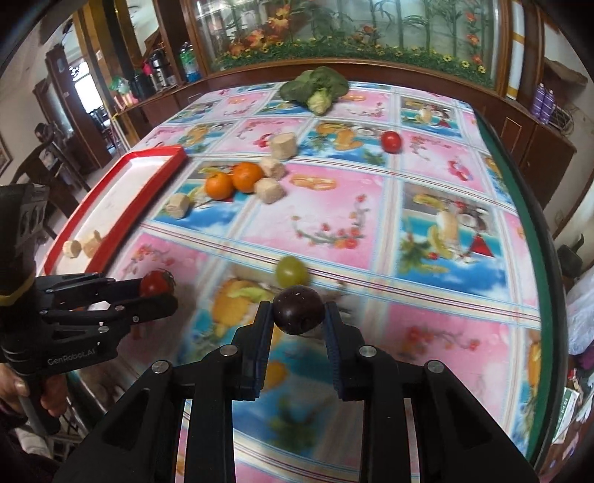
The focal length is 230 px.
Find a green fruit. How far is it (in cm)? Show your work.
Location: (291, 272)
Opposite edges: (275, 273), (307, 269)
Span in pixels = sqrt((307 - 275)^2 + (273 - 269)^2) = 32 px
Actual span: about 2.4 cm
Distance = focal length * actual span / span in pixels = 230 * 2.4 / 32 = 17.2 cm
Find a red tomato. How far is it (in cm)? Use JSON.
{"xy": [157, 282], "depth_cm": 14.8}
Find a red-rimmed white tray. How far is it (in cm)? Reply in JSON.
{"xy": [112, 207], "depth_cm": 29.3}
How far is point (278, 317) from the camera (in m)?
0.113
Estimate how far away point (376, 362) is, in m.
0.069
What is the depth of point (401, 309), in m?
0.153
